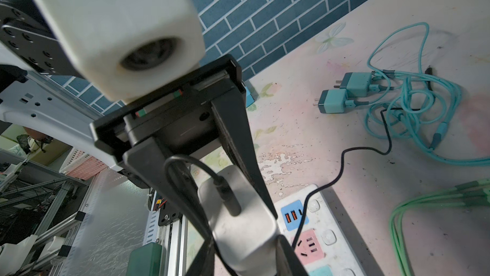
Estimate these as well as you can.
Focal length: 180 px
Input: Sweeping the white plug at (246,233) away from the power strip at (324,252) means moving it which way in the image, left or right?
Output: left
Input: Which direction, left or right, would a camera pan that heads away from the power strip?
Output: left
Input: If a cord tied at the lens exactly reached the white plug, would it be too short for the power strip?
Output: yes
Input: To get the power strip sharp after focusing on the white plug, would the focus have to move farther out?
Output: yes
